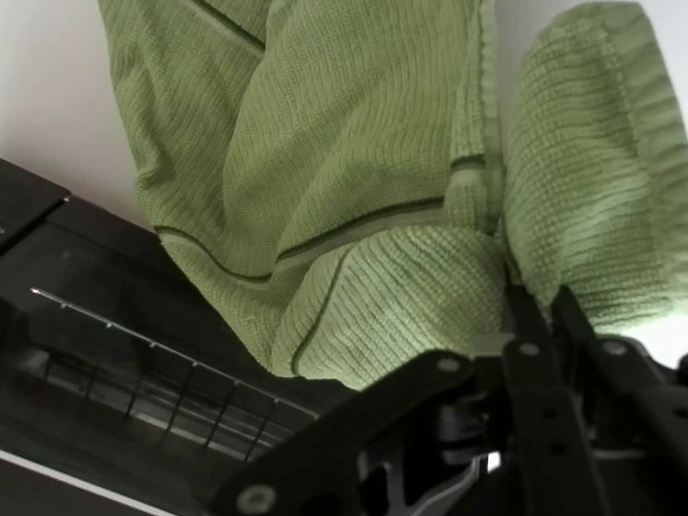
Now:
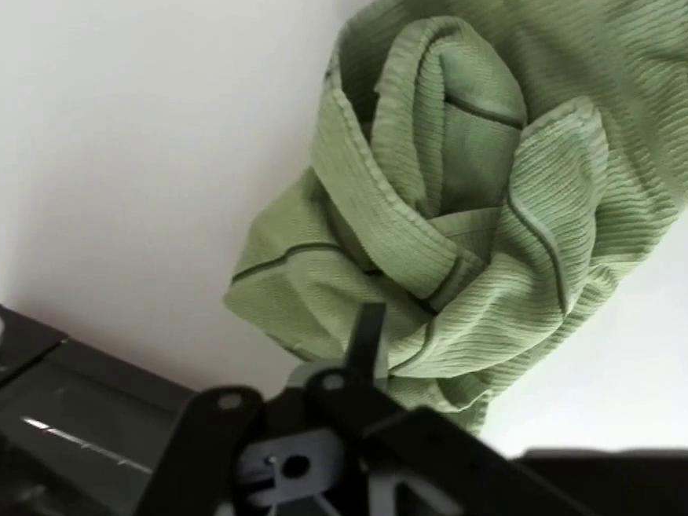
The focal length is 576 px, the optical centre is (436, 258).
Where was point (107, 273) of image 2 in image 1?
[113, 124]
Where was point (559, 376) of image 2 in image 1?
hidden
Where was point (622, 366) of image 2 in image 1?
out of view
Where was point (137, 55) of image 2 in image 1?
out of view
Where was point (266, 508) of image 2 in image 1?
on the gripper
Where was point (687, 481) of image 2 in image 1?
on the gripper
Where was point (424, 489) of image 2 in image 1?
on the gripper
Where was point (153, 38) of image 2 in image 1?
out of view
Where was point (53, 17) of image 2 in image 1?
out of view
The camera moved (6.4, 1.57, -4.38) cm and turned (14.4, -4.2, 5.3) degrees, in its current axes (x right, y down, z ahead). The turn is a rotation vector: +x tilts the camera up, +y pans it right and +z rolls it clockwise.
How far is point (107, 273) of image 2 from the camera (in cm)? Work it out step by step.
In image 1: (113, 124)
Lens distortion: small
With the camera's turn undone = (113, 124) rotated by (-14.4, 4.2, -5.3) degrees = (168, 300)
Parallax in x = 168 - 107 = 61 px
Pixels from centre = 168 - 436 = -268 px
Depth = (focal length × move right - pixels from centre × move ahead) / parallax = (576 × 6.4 - (-268) × (-4.38)) / 61 = (3686.4 - 1173.84) / 61 = 2512.56 / 61 = 41.2 cm
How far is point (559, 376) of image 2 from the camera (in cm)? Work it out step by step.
In image 1: hidden, so can't triangulate
Depth by eye ≈ 38.8 cm
